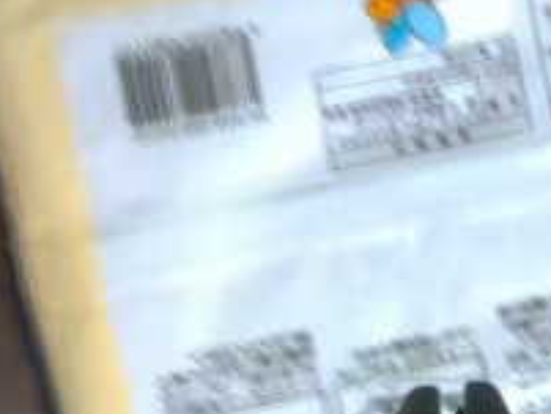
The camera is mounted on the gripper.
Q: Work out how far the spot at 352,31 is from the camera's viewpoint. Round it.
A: 17 centimeters, roughly.
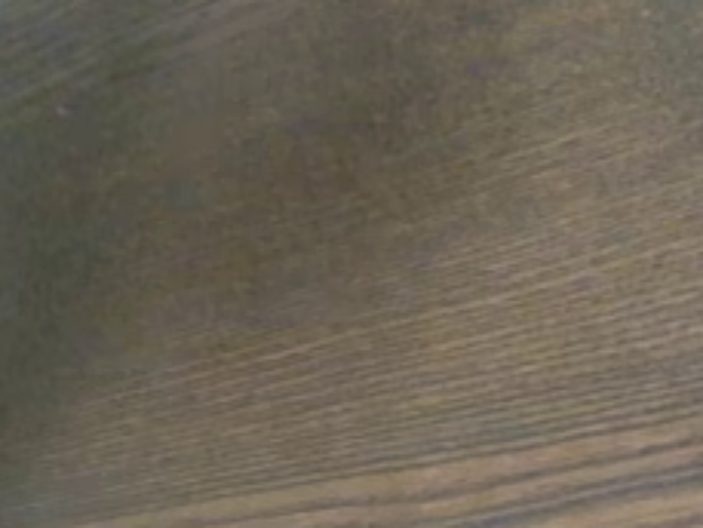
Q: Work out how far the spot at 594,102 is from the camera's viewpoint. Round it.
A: 26 centimeters, roughly.
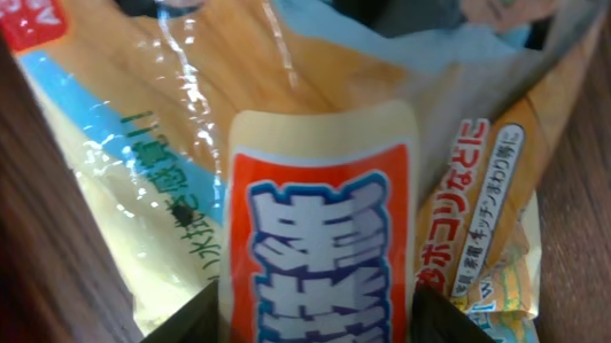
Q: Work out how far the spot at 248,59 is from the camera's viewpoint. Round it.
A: 6 centimeters, roughly.
